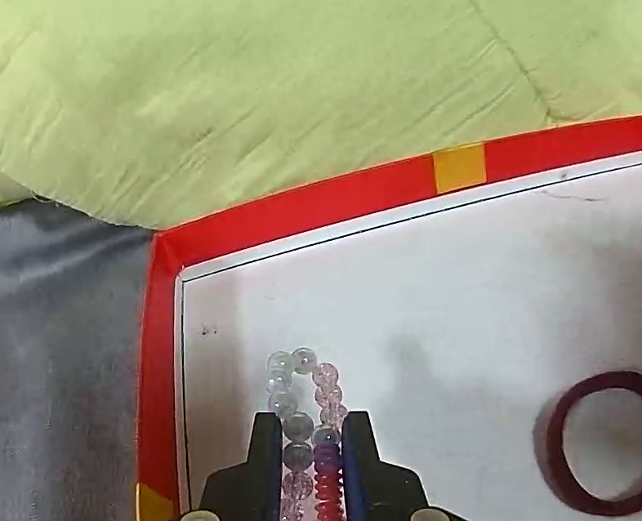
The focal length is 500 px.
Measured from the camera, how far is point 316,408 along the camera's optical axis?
0.433 feet

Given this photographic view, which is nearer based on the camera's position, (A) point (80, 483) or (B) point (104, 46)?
(A) point (80, 483)

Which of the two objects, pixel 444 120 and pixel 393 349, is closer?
pixel 393 349

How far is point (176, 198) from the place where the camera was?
0.237 m

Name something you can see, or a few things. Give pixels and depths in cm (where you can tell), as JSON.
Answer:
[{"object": "green quilt", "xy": [305, 48], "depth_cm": 20.6}, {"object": "pink-and-clear bead bracelet", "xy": [305, 448]}, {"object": "maroon bangle", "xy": [612, 442]}, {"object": "red-rimmed tray", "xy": [158, 358], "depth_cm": 17.4}]

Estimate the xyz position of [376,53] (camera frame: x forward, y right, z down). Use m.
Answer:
(0.211, 0.025, -0.093)

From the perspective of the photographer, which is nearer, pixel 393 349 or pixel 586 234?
pixel 393 349

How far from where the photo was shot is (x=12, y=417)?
19.4 centimetres

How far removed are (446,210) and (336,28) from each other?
0.314 feet

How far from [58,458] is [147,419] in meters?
0.064

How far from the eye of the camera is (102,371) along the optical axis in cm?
20.6

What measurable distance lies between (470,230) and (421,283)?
0.038 meters

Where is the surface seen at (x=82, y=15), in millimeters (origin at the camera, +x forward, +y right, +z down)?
(187, -105, -112)

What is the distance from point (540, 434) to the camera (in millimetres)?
143

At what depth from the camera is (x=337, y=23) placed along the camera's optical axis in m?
0.204

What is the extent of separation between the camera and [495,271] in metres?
0.196

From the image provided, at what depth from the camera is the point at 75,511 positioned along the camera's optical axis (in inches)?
6.10

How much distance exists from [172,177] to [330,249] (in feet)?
0.271
